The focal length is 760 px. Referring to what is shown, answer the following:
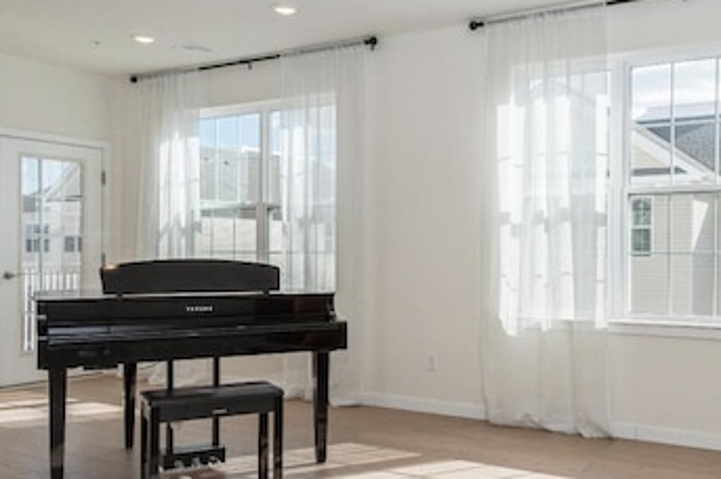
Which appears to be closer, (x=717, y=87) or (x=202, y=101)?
(x=717, y=87)

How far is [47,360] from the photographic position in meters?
3.48

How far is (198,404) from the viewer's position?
136 inches

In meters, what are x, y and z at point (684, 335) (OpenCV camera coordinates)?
(1.93, 0.57, 4.31)

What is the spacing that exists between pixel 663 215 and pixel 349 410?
8.52 ft

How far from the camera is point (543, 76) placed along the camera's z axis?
15.7 ft

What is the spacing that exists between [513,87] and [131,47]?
309cm

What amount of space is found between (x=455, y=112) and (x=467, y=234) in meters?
0.86

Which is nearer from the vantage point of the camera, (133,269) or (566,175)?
(133,269)

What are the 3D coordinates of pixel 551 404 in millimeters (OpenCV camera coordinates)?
(1224, 1054, 4702)

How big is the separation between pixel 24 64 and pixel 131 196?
4.56 ft

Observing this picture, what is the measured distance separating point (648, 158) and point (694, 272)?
760 millimetres

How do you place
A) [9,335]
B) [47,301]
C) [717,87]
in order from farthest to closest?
1. [9,335]
2. [717,87]
3. [47,301]

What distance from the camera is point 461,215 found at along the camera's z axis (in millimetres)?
5268

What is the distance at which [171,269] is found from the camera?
160 inches

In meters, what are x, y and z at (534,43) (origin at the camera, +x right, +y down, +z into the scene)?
(1.14, -1.28, 4.84)

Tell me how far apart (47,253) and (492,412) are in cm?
415

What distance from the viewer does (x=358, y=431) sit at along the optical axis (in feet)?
16.0

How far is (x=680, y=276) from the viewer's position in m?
4.43

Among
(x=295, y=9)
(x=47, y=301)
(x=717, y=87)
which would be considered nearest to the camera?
(x=47, y=301)

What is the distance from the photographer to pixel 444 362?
5.34m

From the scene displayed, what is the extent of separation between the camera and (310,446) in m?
4.51

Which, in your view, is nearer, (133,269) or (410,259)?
(133,269)
